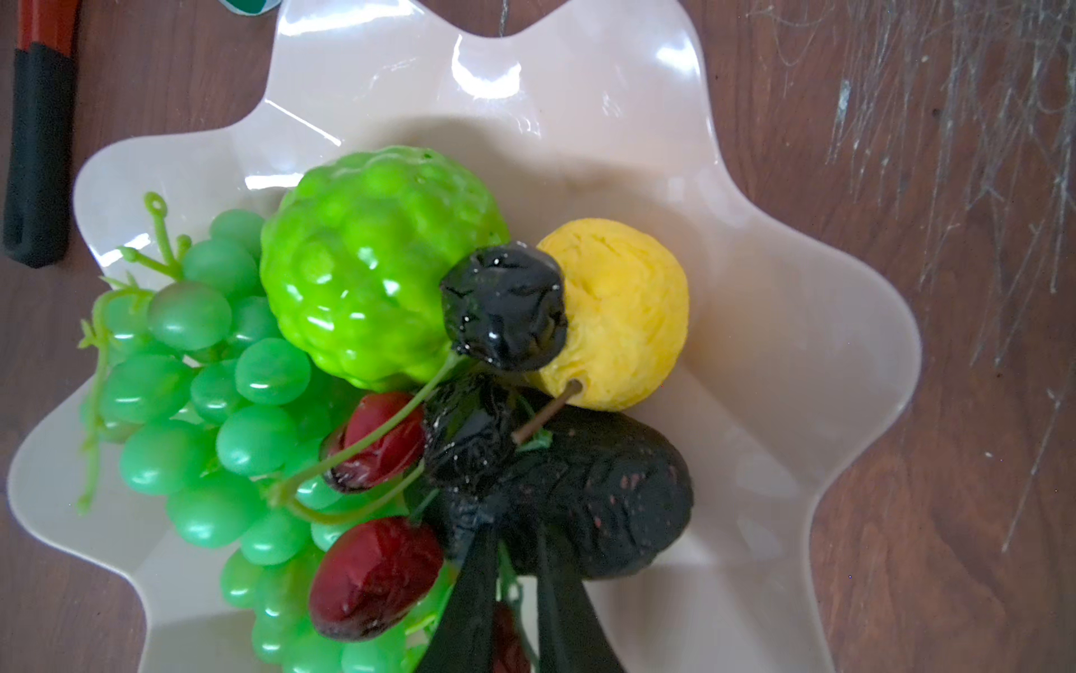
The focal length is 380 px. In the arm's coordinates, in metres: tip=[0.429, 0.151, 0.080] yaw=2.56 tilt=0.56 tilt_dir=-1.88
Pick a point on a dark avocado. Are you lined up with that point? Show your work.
Dark avocado: pixel (611, 489)
Where the gripper would land: (516, 536)
Error right in the picture ~ 0.025 m
Error up in the picture ~ 0.011 m
Picture right, in the arm's axes = (cos(yaw), sin(yaw)) = (cos(2.56), sin(2.56)) = (-0.836, 0.549)
Picture up, in the arm's axes = (-sin(yaw), cos(yaw)) = (-0.549, -0.836)
Move = error right * picture right + error up * picture up = 0.025 * (-0.836, 0.549) + 0.011 * (-0.549, -0.836) = (-0.027, 0.005) m
New position = tip + move = (0.429, 0.151) + (-0.027, 0.005) = (0.402, 0.156) m
Distance to move = sqrt((-0.027)**2 + 0.005**2) = 0.027 m
Lined up (within 0.02 m)? 0.027 >= 0.02, so no
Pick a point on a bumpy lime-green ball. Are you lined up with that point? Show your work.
Bumpy lime-green ball: pixel (373, 262)
Where the gripper would land: (516, 536)
Error right in the picture ~ -0.033 m
Error up in the picture ~ 0.065 m
Picture right, in the arm's axes = (cos(yaw), sin(yaw)) = (cos(2.56), sin(2.56)) = (-0.836, 0.549)
Picture up, in the arm's axes = (-sin(yaw), cos(yaw)) = (-0.549, -0.836)
Move = error right * picture right + error up * picture up = -0.033 * (-0.836, 0.549) + 0.065 * (-0.549, -0.836) = (-0.008, -0.072) m
New position = tip + move = (0.429, 0.151) + (-0.008, -0.072) = (0.421, 0.079) m
Distance to move = sqrt((-0.008)**2 + (-0.072)**2) = 0.072 m
Lined up (within 0.02 m)? 0.072 >= 0.02, so no
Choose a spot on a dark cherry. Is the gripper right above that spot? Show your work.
Dark cherry: pixel (503, 306)
Where the gripper would land: (516, 536)
Error right in the picture ~ 0.001 m
Error up in the picture ~ 0.053 m
Picture right, in the arm's axes = (cos(yaw), sin(yaw)) = (cos(2.56), sin(2.56)) = (-0.836, 0.549)
Picture up, in the arm's axes = (-sin(yaw), cos(yaw)) = (-0.549, -0.836)
Move = error right * picture right + error up * picture up = 0.001 * (-0.836, 0.549) + 0.053 * (-0.549, -0.836) = (-0.030, -0.044) m
New position = tip + move = (0.429, 0.151) + (-0.030, -0.044) = (0.399, 0.107) m
Distance to move = sqrt((-0.030)**2 + (-0.044)**2) = 0.053 m
Lined up (within 0.02 m)? 0.053 >= 0.02, so no
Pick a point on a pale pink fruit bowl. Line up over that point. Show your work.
Pale pink fruit bowl: pixel (581, 116)
Where the gripper would land: (516, 536)
Error right in the picture ~ 0.018 m
Error up in the picture ~ 0.114 m
Picture right, in the arm's axes = (cos(yaw), sin(yaw)) = (cos(2.56), sin(2.56)) = (-0.836, 0.549)
Picture up, in the arm's axes = (-sin(yaw), cos(yaw)) = (-0.549, -0.836)
Move = error right * picture right + error up * picture up = 0.018 * (-0.836, 0.549) + 0.114 * (-0.549, -0.836) = (-0.078, -0.085) m
New position = tip + move = (0.429, 0.151) + (-0.078, -0.085) = (0.351, 0.066) m
Distance to move = sqrt((-0.078)**2 + (-0.085)**2) = 0.115 m
Lined up to begin with (within 0.02 m)? 0.115 >= 0.02, so no
